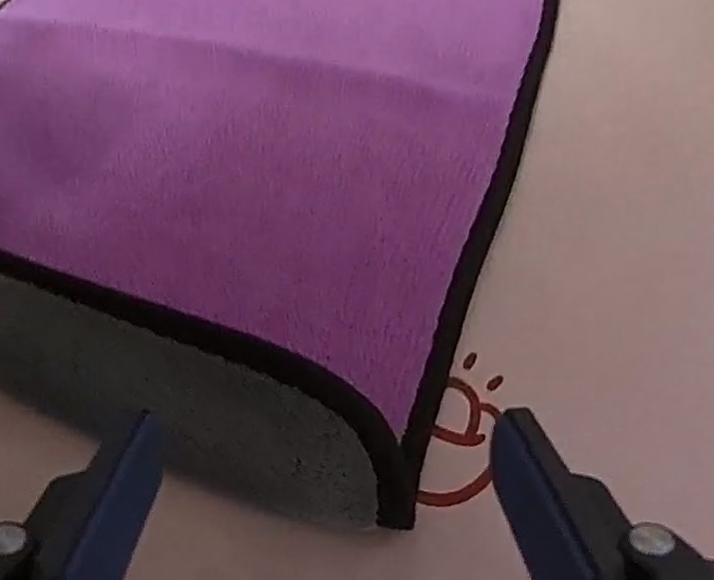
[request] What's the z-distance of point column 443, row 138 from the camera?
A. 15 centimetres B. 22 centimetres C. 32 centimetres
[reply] B. 22 centimetres
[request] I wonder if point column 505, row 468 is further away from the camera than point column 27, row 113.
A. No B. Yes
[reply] A. No
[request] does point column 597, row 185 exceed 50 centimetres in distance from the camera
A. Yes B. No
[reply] B. No
